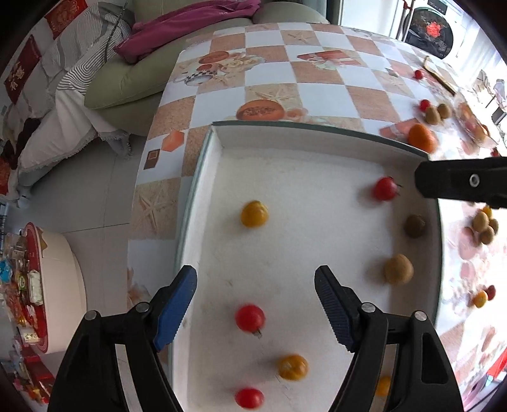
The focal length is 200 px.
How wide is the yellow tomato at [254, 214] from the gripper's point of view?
0.022 m.
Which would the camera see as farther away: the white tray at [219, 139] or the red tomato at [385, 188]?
The white tray.
